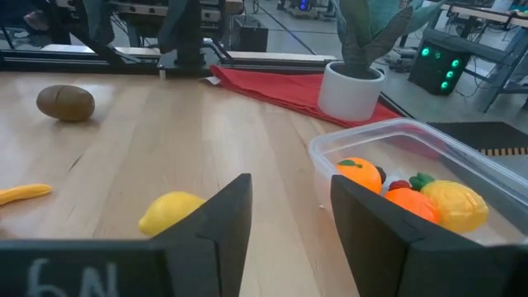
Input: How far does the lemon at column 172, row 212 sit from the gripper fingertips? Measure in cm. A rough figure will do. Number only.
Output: 15
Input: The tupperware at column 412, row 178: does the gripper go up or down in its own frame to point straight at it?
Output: down
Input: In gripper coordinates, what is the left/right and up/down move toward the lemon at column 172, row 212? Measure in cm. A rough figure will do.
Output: left 9; down 7
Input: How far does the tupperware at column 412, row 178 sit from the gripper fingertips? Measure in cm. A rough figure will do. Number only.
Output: 26
